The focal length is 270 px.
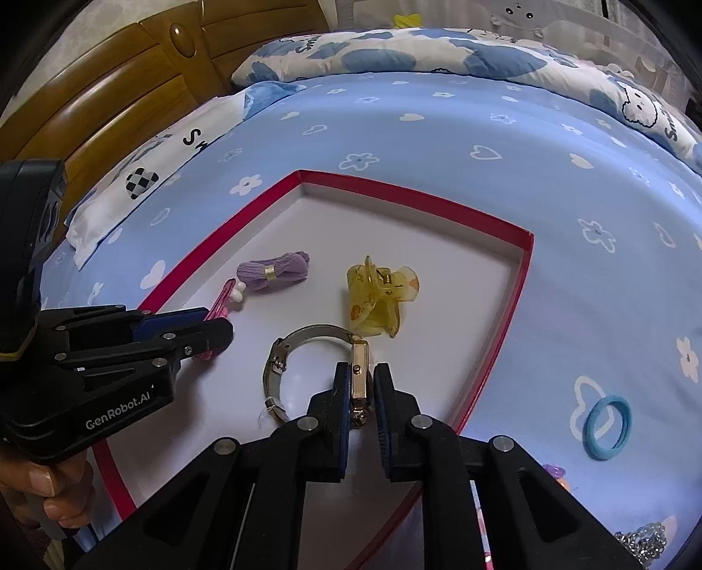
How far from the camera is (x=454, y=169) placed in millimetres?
225

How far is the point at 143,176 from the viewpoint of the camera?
36.7cm

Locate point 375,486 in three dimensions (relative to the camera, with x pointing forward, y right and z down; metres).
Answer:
(0.099, 0.009, 0.083)

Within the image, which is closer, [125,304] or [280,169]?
[125,304]

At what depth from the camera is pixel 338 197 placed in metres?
0.218

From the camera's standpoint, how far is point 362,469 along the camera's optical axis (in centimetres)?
10.5

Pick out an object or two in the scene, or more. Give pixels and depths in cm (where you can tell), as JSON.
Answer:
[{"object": "blue hair band", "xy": [608, 428]}, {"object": "gold watch", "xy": [359, 372], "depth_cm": 11.4}]

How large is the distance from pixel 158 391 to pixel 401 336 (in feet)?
0.394

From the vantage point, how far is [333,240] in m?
0.195

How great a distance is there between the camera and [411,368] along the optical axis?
131 millimetres

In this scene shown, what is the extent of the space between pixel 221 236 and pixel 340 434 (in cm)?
18.4

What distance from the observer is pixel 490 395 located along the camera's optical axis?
0.116 m

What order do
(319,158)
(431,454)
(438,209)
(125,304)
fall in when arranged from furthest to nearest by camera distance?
(319,158), (125,304), (438,209), (431,454)

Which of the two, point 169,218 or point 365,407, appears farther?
point 169,218

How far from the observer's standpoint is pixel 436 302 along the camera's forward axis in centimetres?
15.0

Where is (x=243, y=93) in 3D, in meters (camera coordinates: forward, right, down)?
(0.482, -0.283, -0.517)

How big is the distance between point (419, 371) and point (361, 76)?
0.749 m

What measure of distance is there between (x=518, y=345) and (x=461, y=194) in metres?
0.137
